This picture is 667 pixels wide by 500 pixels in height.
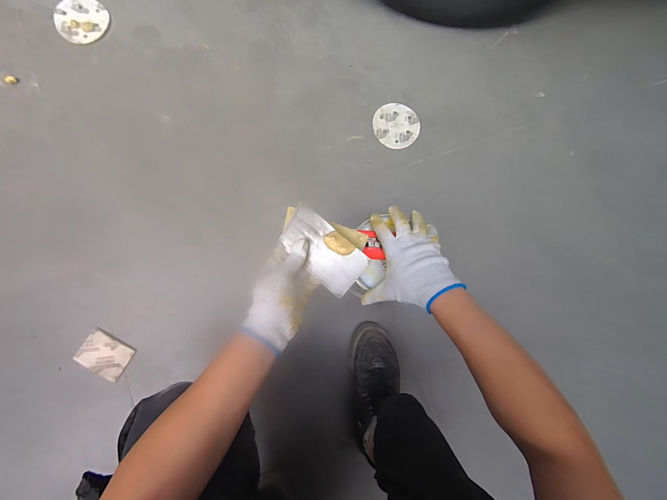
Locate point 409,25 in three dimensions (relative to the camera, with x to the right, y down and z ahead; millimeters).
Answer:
(205, -606, 768)

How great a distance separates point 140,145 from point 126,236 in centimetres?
22.4

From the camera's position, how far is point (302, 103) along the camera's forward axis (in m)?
0.720

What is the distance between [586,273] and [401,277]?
32.50 inches

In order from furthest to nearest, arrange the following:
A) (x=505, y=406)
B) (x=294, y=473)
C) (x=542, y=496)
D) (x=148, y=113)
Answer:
(x=148, y=113), (x=294, y=473), (x=505, y=406), (x=542, y=496)

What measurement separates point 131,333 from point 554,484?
0.760m

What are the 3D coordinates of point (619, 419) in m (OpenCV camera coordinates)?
(0.940, 0.556, 0.932)

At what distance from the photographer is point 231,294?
673mm

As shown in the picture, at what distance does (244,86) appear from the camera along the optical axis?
71.0 centimetres

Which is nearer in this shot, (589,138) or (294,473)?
(294,473)

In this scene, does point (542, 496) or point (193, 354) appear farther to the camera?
point (193, 354)

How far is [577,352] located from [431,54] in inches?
41.71

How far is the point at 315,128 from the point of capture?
2.342 ft

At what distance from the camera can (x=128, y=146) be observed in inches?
26.89

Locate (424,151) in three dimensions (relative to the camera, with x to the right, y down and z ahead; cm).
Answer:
(22.8, -24.9, 71.7)

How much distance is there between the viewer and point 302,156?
710 mm

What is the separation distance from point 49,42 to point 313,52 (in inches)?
24.84

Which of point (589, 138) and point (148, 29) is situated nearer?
point (148, 29)

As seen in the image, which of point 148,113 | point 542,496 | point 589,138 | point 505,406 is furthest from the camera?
point 589,138

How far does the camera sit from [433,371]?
0.655m

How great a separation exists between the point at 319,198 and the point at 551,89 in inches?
32.57

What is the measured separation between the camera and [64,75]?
2.217 ft

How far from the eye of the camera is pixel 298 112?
0.718 metres
